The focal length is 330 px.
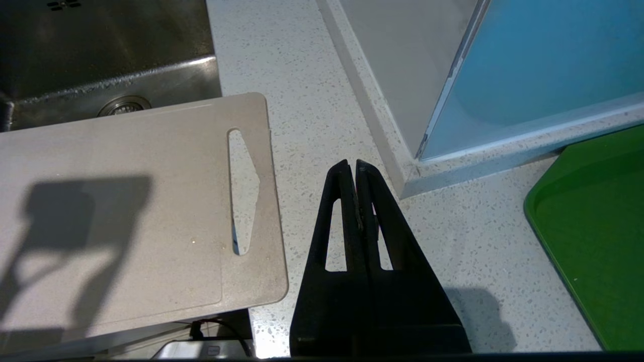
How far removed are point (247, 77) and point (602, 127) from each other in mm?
434

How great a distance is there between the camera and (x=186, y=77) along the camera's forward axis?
73.6cm

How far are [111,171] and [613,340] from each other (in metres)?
0.542

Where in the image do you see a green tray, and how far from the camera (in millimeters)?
[598,232], 335 millimeters

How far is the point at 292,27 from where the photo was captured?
1.714 ft

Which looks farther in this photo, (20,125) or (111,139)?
(20,125)

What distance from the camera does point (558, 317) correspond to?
0.298 metres

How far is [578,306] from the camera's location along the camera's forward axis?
0.302m

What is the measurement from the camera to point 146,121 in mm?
412

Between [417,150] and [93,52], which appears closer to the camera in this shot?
[417,150]

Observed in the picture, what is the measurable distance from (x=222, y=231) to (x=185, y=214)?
0.160 ft

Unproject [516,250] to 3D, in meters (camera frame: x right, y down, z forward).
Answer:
(0.200, 0.069, 0.330)

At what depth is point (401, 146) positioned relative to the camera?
34.9 cm

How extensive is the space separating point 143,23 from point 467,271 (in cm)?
73.4

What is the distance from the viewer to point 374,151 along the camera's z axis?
0.395 m

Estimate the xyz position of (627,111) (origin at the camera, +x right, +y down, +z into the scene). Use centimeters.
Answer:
(31.7, -7.6, 33.1)

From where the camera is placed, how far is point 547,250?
1.062ft

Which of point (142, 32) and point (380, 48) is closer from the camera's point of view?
point (380, 48)
